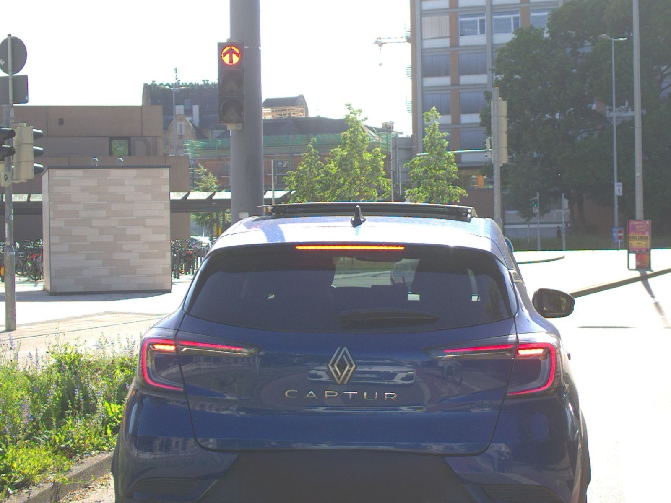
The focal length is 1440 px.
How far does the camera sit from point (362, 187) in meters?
62.6

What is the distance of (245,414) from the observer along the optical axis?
16.4ft

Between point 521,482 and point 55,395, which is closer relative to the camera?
point 521,482

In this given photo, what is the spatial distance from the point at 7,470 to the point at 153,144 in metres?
63.4

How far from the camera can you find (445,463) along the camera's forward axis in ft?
16.0

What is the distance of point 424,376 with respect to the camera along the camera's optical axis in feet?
16.1

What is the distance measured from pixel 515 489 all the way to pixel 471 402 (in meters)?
0.33

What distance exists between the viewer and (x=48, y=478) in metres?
7.88

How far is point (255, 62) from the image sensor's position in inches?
557

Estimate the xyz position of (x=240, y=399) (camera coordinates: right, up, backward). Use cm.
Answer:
(-33, -51, -499)

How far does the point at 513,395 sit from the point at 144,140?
66.4 meters

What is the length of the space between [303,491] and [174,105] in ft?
218

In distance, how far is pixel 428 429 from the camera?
16.3 feet

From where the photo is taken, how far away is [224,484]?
16.4ft

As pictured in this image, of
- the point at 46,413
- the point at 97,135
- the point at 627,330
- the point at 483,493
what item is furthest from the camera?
the point at 97,135

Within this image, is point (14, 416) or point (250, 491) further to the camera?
point (14, 416)

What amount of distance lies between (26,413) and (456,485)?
4.98 metres

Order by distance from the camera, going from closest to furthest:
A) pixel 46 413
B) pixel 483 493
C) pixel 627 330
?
pixel 483 493 < pixel 46 413 < pixel 627 330

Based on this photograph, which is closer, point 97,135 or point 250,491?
point 250,491

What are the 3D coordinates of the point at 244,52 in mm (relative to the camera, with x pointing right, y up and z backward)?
(-893, 1942, -14113)

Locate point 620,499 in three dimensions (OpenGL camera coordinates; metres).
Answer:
(1.60, -1.38, -8.06)

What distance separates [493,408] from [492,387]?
0.07m

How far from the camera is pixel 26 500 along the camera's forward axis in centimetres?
738
